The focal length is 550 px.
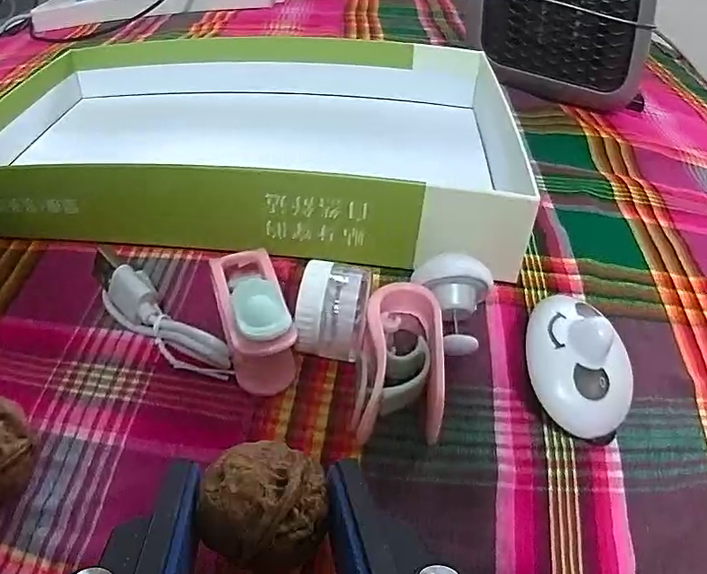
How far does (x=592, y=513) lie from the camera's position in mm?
128

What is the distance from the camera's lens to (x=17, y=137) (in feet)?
0.795

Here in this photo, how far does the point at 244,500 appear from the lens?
0.095 m

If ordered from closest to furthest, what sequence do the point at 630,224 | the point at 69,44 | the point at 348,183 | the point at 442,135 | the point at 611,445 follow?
the point at 611,445 → the point at 348,183 → the point at 630,224 → the point at 442,135 → the point at 69,44

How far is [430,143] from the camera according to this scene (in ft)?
0.839

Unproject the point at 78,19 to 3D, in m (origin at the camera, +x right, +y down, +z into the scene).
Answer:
(-0.261, -0.278, 0.458)

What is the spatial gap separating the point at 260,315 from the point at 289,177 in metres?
0.048

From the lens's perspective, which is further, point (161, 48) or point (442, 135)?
point (161, 48)

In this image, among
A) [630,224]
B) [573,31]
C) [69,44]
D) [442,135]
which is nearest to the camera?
[630,224]

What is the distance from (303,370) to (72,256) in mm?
104

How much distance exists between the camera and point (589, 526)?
12.5cm

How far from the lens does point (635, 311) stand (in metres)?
0.186

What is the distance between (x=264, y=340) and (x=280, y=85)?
204mm

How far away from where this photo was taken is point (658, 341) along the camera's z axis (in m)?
0.175

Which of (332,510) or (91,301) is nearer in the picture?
(332,510)

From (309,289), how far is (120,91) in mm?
238

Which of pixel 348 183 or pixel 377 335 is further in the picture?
pixel 348 183

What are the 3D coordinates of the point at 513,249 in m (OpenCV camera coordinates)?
(0.053, -0.013, 0.178)

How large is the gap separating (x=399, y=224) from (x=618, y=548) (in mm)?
115

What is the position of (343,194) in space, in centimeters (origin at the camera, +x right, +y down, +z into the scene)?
(-0.3, -2.9, 16.9)

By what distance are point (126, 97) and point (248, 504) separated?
0.934ft

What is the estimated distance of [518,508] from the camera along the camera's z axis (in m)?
0.129

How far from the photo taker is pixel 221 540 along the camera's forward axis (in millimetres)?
96
